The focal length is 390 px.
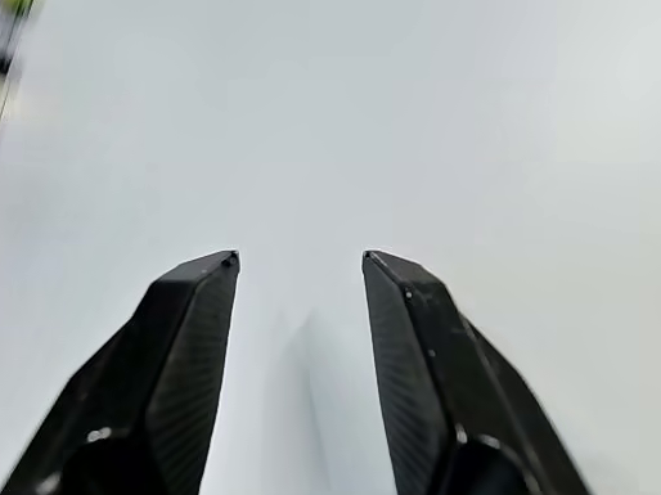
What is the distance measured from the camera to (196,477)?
68 mm

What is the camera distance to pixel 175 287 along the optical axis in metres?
0.069

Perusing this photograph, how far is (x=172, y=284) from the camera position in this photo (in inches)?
2.74

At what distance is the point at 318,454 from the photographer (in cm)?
10.8

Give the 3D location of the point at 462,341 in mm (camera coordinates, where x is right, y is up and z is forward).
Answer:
(21, -15, 62)

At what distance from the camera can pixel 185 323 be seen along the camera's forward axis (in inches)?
2.50

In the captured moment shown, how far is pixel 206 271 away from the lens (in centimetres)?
7.4

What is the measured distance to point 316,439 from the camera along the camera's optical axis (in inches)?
4.28

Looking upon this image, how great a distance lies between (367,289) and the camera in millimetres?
92

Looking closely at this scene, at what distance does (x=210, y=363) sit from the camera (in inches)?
2.89
